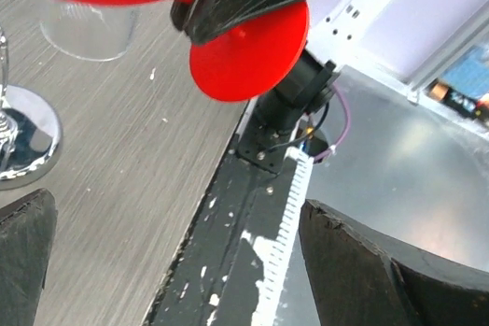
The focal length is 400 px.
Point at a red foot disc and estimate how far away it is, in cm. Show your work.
Pixel: (245, 60)
Endpoints: (196, 83), (306, 34)
Size in the image = sqrt((306 - 196)**2 + (83 - 34)**2) = 120 px
Actual size ~ 6.5 cm
Distance = focal length * actual size / size in the image = 400 * 6.5 / 120 = 21.7 cm
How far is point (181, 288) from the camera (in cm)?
45.6
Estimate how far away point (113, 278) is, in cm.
43.9
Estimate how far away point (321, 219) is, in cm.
12.4
